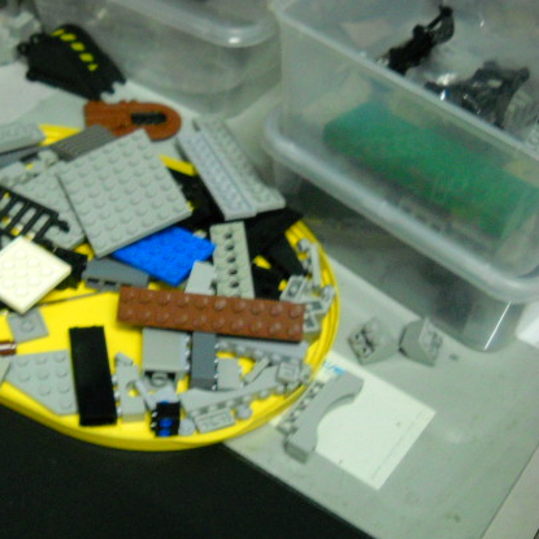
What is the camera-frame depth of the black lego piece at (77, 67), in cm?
57.0
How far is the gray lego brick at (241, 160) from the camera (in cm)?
50.1
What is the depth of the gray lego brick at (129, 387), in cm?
41.6
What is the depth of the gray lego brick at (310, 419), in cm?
41.5
